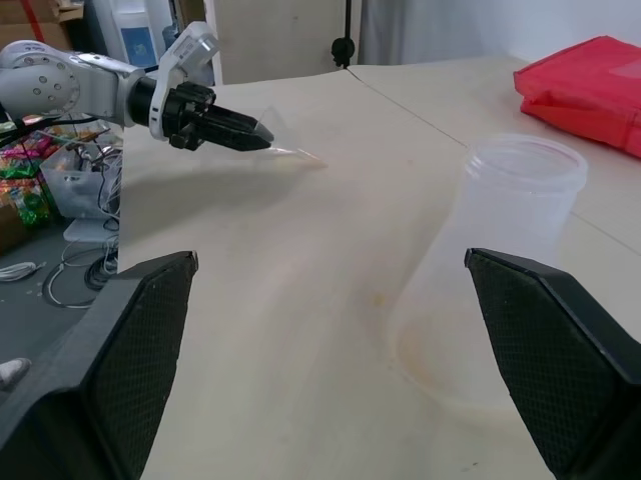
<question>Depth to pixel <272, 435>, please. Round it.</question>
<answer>20 centimeters</answer>
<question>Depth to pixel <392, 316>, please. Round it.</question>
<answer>27 centimeters</answer>
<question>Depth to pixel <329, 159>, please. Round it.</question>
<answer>46 centimeters</answer>
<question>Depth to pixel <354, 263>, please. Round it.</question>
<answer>31 centimeters</answer>
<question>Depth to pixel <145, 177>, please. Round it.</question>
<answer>43 centimeters</answer>
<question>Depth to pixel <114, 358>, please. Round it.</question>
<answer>6 centimeters</answer>
